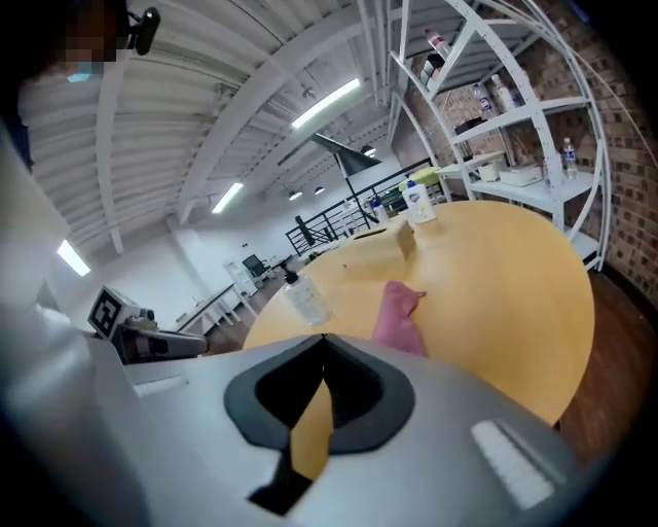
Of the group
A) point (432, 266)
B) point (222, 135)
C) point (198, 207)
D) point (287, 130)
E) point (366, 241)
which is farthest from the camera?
point (198, 207)

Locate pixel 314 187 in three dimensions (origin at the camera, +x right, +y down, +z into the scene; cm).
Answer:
(-42.3, -245.9, 512.8)

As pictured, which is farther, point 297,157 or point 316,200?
point 316,200

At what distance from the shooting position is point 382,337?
195 millimetres

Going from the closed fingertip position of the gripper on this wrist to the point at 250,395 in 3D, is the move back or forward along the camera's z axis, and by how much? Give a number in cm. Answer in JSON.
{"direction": "back", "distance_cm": 6.6}

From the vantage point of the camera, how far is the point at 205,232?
3.52 m

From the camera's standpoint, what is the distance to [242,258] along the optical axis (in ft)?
13.82

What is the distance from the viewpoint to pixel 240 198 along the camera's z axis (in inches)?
165.73

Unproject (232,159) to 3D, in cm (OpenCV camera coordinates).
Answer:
(-191.7, -204.3, 259.0)

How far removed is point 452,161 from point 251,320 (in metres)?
4.42

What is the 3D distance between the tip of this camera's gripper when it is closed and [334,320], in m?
0.25

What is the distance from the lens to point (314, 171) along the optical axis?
4837mm

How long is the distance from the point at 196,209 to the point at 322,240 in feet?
11.94

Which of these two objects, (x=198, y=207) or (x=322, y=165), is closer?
(x=198, y=207)

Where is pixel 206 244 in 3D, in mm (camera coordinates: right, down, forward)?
(-3145, -367, 3476)

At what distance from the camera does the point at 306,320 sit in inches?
13.94

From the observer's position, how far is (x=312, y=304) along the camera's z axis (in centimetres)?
33.5

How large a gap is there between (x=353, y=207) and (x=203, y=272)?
379.9cm

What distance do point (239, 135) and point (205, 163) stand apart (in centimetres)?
76.9

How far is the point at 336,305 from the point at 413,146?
4466 mm

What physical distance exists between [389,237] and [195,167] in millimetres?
3140

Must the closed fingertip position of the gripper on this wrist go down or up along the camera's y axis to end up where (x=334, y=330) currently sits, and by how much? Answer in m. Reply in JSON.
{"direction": "down", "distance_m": 0.099}

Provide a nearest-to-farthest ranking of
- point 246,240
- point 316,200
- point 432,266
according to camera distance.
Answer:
point 432,266 < point 246,240 < point 316,200

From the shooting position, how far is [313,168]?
476.5cm

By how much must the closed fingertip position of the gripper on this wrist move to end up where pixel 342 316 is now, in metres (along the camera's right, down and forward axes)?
(0.044, 0.077, 0.229)

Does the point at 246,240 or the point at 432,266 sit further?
the point at 246,240

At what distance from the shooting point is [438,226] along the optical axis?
1.446 feet
